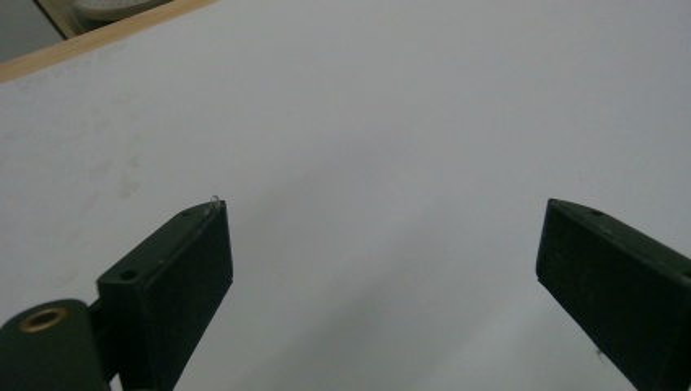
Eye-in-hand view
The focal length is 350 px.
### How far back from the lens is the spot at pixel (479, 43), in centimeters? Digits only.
26.0

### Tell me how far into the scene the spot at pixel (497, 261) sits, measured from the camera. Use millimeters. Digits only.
158

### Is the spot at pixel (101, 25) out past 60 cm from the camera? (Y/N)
Y

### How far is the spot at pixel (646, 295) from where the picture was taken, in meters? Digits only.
0.066

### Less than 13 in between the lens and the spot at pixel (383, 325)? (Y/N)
Y

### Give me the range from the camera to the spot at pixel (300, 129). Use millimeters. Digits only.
222

